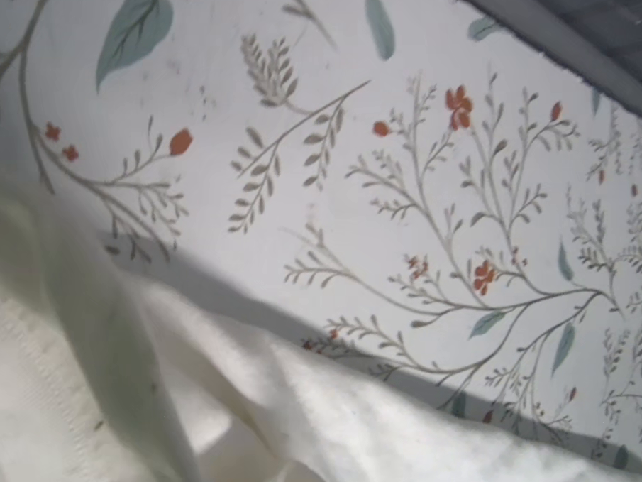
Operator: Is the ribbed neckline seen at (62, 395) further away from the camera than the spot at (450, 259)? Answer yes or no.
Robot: no
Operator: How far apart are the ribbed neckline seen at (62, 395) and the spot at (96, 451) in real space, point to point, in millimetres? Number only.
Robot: 20
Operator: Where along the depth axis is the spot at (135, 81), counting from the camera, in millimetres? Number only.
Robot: 130
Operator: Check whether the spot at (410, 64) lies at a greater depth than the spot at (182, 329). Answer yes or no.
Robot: yes
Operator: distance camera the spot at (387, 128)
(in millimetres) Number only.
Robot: 202
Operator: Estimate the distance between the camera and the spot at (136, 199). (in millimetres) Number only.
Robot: 132
